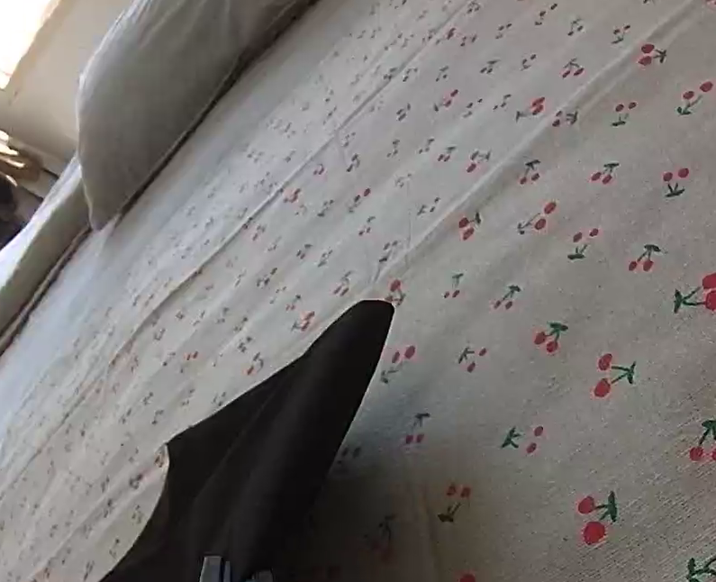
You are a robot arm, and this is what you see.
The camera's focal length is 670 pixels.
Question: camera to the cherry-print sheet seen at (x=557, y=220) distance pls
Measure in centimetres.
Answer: ~24.0 cm

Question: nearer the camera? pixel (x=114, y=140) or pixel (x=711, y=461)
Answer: Pixel (x=711, y=461)

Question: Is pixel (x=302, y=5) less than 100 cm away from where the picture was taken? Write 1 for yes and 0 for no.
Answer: 1

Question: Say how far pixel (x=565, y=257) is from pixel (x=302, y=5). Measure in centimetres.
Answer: ~70.8 cm

